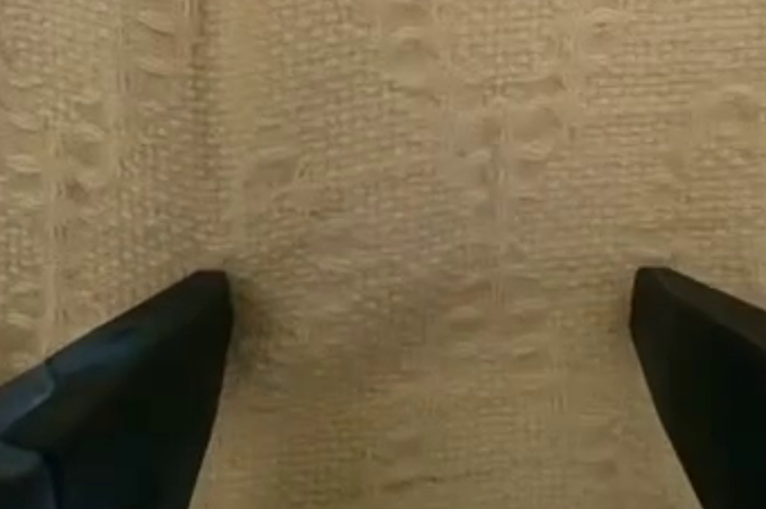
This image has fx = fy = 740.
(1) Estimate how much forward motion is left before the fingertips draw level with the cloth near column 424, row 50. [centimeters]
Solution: 0.8 centimeters
